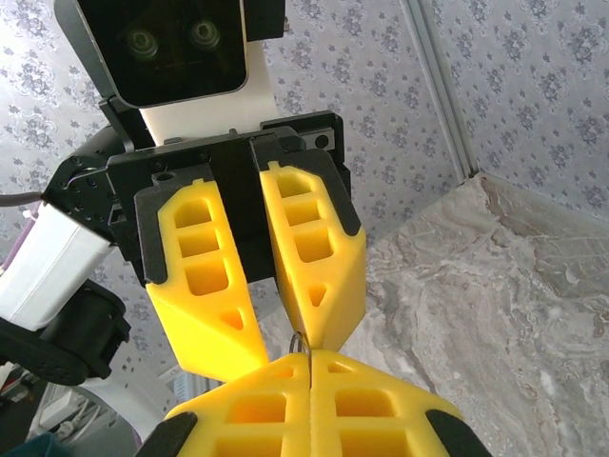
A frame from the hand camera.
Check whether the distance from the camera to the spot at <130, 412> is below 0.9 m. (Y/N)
Y
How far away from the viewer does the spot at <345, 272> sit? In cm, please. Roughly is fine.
Roughly 10 cm.
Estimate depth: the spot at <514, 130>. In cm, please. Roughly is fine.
About 70 cm.
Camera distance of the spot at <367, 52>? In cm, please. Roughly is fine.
The spot at <367, 52> sits about 73 cm away.
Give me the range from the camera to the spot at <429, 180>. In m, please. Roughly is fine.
Maybe 0.90 m.
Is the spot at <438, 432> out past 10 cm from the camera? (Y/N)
N
